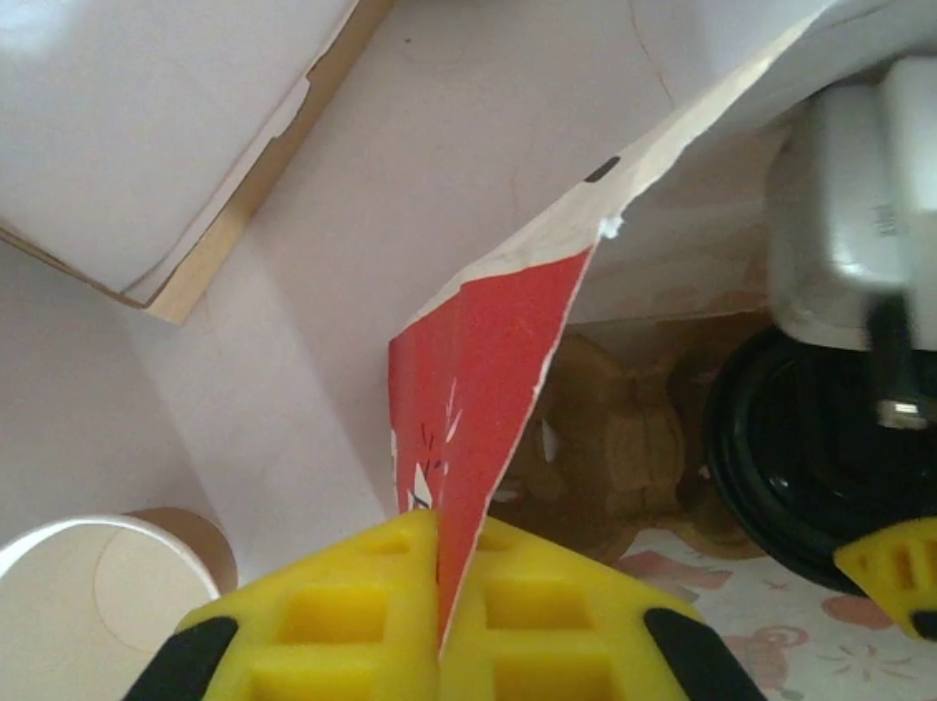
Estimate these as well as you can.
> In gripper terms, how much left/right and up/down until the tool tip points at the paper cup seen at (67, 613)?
left 15.1 centimeters, then down 15.8 centimeters
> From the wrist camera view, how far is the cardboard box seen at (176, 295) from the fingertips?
22.1 centimeters
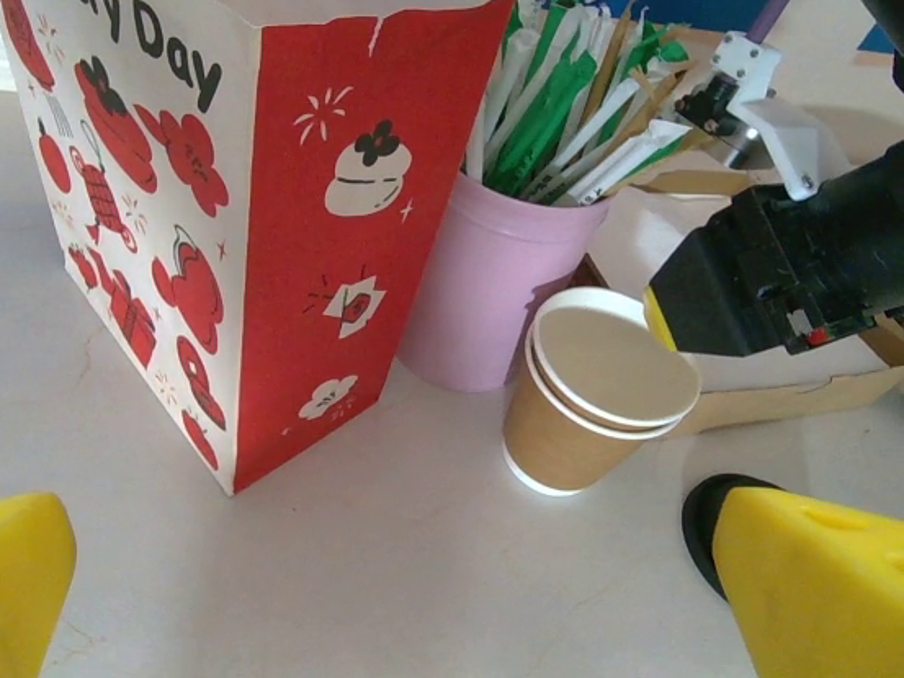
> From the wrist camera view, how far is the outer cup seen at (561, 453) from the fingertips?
27.0 centimeters
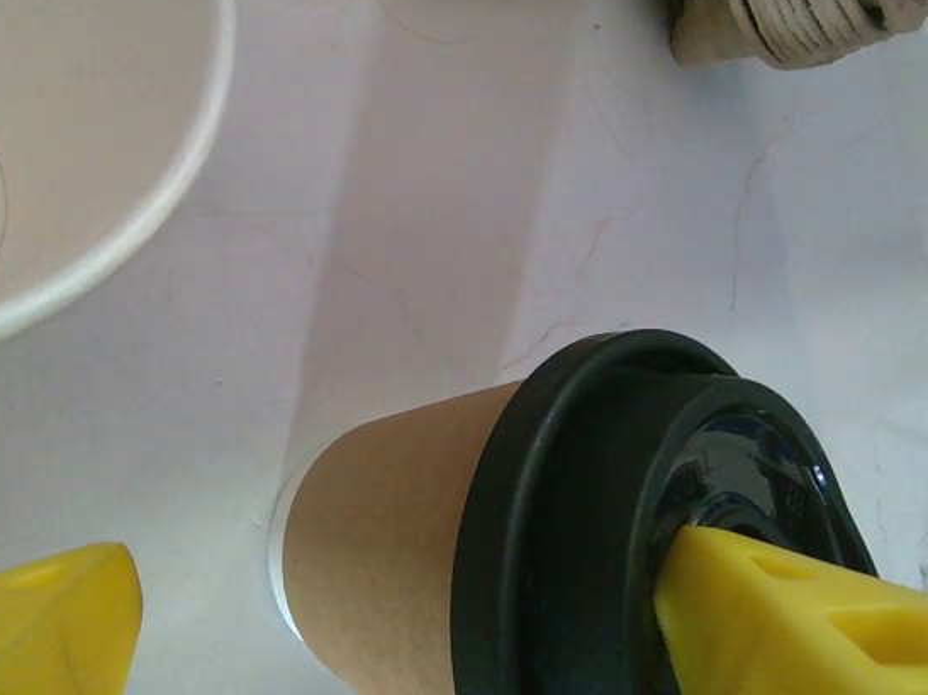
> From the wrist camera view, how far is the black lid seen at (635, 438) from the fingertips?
3.8 centimeters
